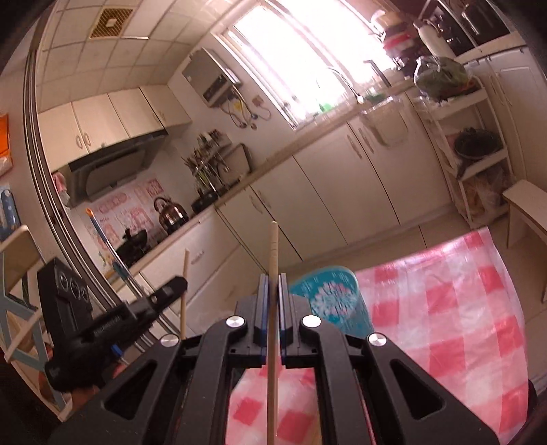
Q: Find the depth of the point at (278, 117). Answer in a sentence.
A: The camera depth at the point at (278, 117) is 5.0 feet.
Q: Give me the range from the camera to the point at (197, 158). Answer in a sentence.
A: The range from the camera to the point at (197, 158) is 6.2 feet.
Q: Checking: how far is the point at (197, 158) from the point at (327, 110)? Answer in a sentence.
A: Between the point at (197, 158) and the point at (327, 110), the distance is 4.2 feet.
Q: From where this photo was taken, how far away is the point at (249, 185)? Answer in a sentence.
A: From the look of it, the point at (249, 185) is 4.4 feet from the camera.
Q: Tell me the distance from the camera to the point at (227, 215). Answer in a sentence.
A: The point at (227, 215) is at a depth of 5.0 feet.
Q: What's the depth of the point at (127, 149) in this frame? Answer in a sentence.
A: The camera depth at the point at (127, 149) is 3.7 feet.
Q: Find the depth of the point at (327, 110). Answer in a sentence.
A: The distance from the camera to the point at (327, 110) is 4.6 feet.
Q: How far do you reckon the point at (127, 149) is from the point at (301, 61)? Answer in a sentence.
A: The vector from the point at (127, 149) to the point at (301, 61) has a length of 4.8 feet.
